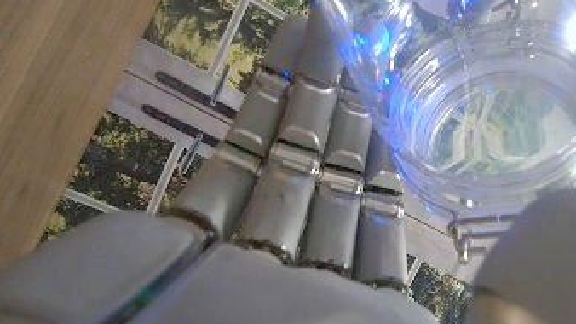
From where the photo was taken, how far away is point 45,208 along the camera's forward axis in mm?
573

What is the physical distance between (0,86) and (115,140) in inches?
7.73

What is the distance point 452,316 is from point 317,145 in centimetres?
60.3

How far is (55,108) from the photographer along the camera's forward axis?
1.593 ft

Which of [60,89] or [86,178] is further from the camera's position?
[86,178]

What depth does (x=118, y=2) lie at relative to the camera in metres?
0.491

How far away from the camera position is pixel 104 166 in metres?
0.596

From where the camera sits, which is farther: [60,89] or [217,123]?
[217,123]

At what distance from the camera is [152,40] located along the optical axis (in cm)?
57.8

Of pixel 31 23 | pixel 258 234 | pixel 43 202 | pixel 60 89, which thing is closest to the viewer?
pixel 258 234

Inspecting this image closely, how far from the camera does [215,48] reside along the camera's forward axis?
57.3 cm

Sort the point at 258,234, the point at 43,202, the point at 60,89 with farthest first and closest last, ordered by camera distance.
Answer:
the point at 43,202 → the point at 60,89 → the point at 258,234

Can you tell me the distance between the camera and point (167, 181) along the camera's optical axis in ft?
1.947

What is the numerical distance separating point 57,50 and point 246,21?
0.221 m

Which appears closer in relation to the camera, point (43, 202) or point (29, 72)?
point (29, 72)

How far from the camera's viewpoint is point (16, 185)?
493 millimetres

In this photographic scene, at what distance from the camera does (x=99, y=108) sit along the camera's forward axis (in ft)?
1.871

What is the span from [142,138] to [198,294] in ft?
1.806

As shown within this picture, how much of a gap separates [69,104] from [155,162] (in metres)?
0.122

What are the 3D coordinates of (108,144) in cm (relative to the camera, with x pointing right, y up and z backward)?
(-22.9, 2.0, -59.3)

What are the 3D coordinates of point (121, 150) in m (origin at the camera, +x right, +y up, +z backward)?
(-0.213, 0.012, -0.593)

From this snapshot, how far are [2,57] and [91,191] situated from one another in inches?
9.81

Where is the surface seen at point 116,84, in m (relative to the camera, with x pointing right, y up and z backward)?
(-0.213, 0.093, -0.582)
